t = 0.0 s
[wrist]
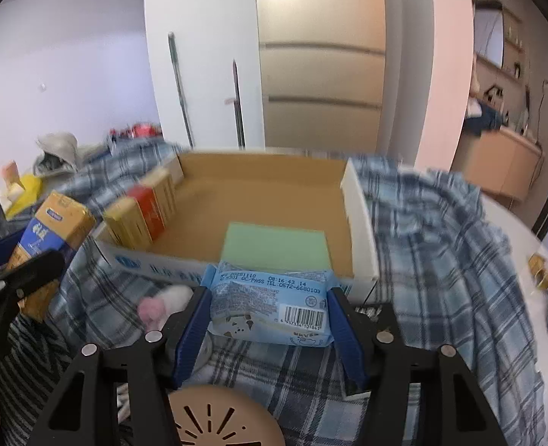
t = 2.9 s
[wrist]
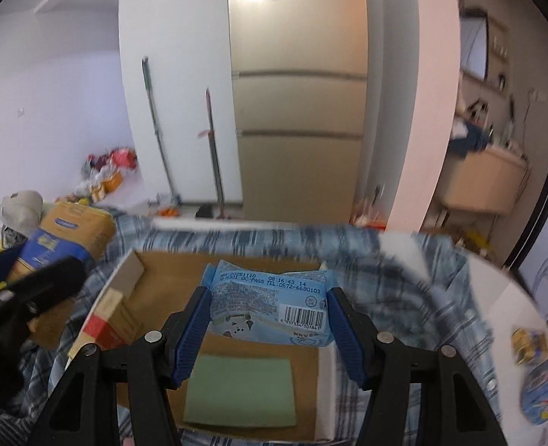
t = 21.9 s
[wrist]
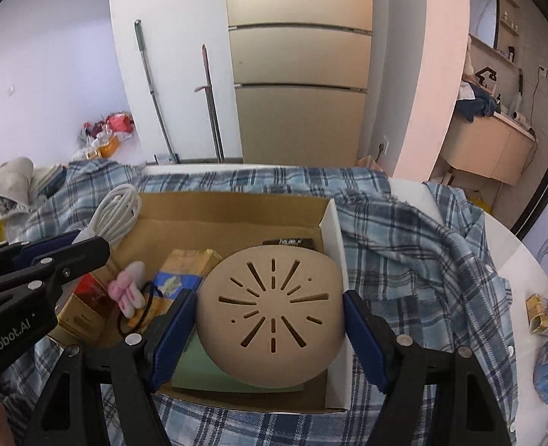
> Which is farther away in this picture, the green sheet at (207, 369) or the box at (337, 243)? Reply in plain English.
Looks like the box.
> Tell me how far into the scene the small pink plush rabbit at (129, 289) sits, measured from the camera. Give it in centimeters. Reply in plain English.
Estimated at 15.7 centimetres.
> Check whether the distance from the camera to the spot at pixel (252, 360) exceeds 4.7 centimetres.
Yes
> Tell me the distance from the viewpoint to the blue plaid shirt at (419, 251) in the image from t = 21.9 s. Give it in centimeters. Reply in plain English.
Close to 19.9 centimetres.
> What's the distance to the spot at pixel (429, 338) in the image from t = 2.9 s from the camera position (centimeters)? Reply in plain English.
The depth is 17.9 centimetres.
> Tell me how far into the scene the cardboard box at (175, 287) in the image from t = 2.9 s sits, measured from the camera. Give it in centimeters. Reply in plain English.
25.9 centimetres from the camera.
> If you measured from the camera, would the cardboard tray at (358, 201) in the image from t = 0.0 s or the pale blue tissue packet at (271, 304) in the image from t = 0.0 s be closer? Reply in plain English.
Going with the pale blue tissue packet.
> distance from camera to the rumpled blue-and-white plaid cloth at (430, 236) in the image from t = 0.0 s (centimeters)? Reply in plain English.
Close to 21.5 centimetres.
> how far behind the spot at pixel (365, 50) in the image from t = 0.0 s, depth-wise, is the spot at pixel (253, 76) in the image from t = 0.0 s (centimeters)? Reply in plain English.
That's about 57.5 centimetres.
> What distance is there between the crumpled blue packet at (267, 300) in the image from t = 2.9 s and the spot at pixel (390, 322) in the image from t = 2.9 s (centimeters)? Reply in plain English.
Somewhere around 18.2 centimetres.
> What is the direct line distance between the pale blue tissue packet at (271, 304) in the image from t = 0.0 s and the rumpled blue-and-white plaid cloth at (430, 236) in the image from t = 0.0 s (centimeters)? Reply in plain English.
About 20.7 centimetres apart.
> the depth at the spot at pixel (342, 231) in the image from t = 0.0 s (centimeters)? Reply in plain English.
It's 23.1 centimetres away.
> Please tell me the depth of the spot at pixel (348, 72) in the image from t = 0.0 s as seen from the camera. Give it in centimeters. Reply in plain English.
Estimated at 75.8 centimetres.
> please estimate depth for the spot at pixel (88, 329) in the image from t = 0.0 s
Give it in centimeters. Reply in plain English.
The camera is 13.3 centimetres from the spot at pixel (88, 329) in the image from t = 0.0 s.
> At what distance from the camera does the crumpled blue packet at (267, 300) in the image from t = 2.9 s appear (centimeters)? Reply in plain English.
Close to 10.8 centimetres.
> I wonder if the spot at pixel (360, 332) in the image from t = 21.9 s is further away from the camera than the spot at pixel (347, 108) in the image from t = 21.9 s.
No
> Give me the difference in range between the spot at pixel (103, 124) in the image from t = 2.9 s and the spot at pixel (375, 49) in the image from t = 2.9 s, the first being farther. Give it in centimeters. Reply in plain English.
Estimated 124.9 centimetres.
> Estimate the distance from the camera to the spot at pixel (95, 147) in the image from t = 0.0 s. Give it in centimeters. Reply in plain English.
Close to 40.6 centimetres.
